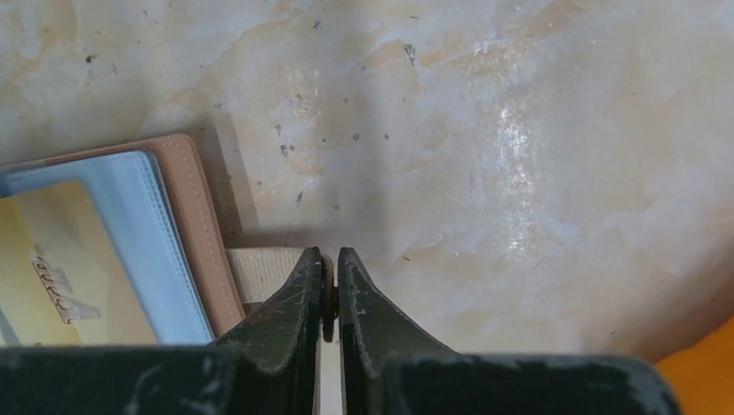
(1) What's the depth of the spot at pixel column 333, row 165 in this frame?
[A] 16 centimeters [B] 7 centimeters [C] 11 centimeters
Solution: A
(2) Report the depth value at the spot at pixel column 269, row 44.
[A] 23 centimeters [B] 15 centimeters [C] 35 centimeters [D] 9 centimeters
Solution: B
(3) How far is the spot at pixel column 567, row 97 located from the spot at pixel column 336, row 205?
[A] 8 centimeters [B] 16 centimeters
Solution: A
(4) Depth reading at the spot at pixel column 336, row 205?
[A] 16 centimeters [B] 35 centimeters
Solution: A
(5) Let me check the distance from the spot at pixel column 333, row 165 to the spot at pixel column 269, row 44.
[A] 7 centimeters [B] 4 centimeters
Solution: B
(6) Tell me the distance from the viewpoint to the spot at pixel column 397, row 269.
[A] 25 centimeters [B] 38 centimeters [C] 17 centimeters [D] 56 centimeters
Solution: C
